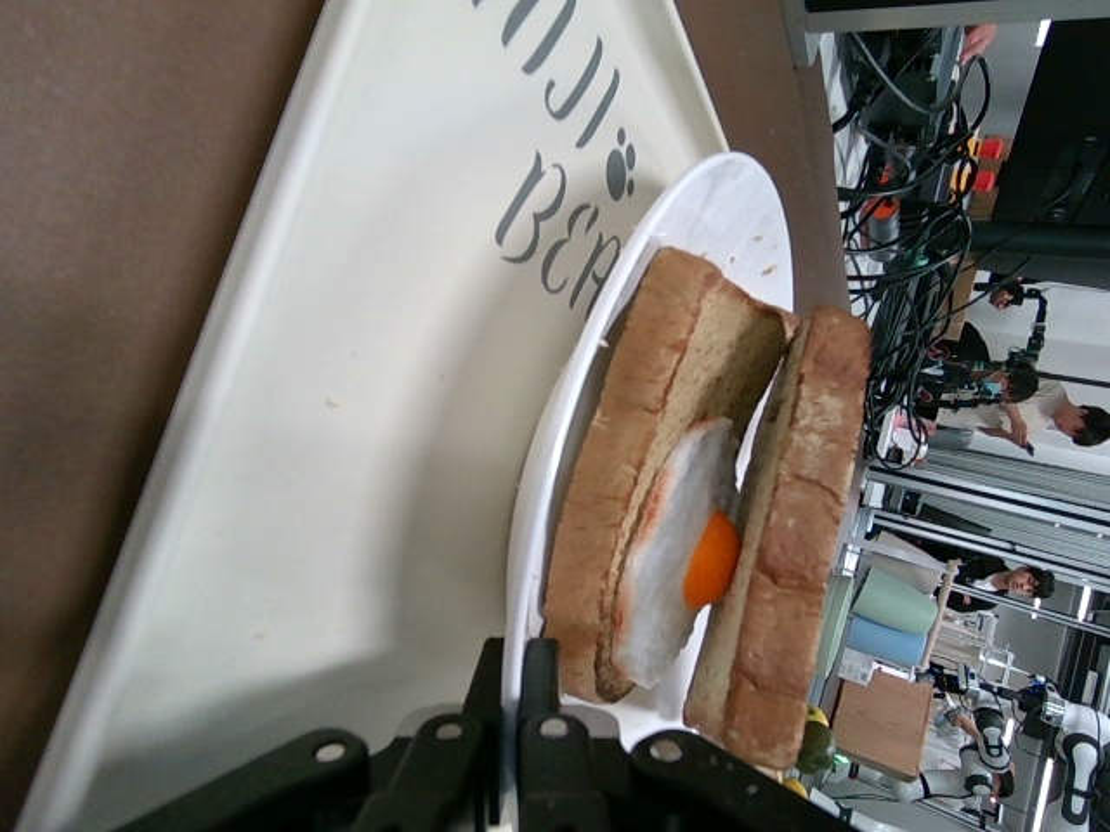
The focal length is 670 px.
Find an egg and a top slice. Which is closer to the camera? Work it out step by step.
Egg: pixel (694, 555), depth ~ 20.8 cm
Top slice: pixel (800, 520), depth ~ 17.8 cm
Compare the depths: 17.8 < 20.8
Closer: top slice
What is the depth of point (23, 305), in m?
0.080
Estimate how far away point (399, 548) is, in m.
0.148
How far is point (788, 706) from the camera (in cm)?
16.1
